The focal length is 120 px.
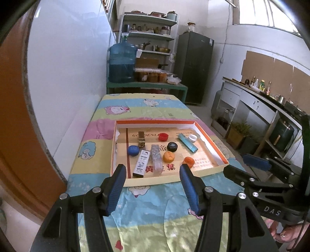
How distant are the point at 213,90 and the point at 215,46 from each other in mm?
1000

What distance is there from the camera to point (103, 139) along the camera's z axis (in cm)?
34.6

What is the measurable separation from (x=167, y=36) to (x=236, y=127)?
1870 millimetres

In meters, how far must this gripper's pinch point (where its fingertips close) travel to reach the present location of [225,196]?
0.08

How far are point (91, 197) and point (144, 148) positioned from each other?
0.862ft

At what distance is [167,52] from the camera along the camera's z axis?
1767 millimetres

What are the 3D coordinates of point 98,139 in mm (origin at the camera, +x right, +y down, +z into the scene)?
(-171, 13, 341)

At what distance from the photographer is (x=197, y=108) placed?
2196 mm

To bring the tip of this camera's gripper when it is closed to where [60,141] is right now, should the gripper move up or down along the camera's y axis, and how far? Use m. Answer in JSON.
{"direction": "up", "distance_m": 0.022}

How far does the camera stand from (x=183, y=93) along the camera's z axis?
1.19 meters

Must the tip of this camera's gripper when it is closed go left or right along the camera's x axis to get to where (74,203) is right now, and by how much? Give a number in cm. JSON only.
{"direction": "left", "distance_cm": 5.7}

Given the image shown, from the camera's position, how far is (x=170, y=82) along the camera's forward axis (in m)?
1.13

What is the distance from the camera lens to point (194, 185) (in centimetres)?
8.2

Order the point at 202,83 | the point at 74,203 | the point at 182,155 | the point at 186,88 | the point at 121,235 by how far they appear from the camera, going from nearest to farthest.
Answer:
the point at 74,203 → the point at 121,235 → the point at 182,155 → the point at 186,88 → the point at 202,83

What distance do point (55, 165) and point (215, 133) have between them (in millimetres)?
1682

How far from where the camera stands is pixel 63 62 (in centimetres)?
17.2

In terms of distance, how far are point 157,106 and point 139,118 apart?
183mm

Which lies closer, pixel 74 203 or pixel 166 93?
pixel 74 203

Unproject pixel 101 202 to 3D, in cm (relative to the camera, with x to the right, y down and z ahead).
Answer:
(-3.6, 4.6, 6.6)

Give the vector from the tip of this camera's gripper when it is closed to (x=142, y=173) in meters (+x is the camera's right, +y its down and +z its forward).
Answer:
(-0.025, 0.048, 0.120)

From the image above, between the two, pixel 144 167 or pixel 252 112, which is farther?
pixel 252 112

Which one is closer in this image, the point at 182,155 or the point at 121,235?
the point at 121,235

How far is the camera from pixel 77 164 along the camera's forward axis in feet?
0.82

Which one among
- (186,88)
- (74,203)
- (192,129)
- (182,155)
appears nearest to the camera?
(74,203)

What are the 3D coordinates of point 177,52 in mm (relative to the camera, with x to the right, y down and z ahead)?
(462, -1602, 1849)

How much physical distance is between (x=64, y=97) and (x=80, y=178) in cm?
19.2

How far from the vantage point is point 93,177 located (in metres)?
0.23
